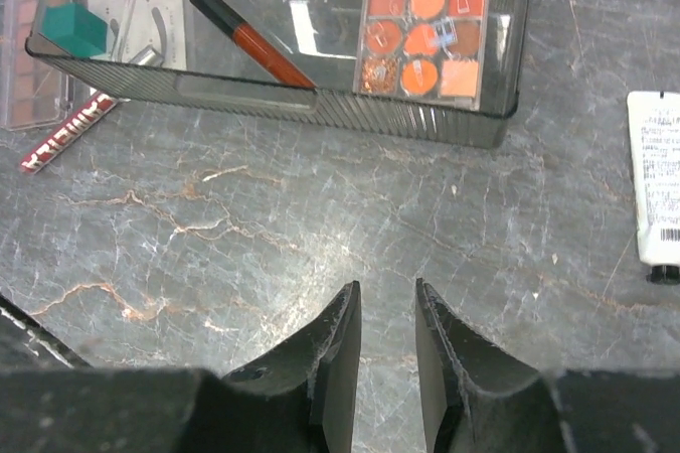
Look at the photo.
<question>Tallying items from right to left across the image, does the white tube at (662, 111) get tallied before the lip gloss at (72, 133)?</question>
<answer>yes</answer>
<question>Relative to the white tube, is steering to the left a move away from or toward it?</question>
<answer>away from</answer>
<question>Splitting the image down the middle, would the left piece hold less or more of the lip gloss than the right piece?</question>
<answer>more</answer>
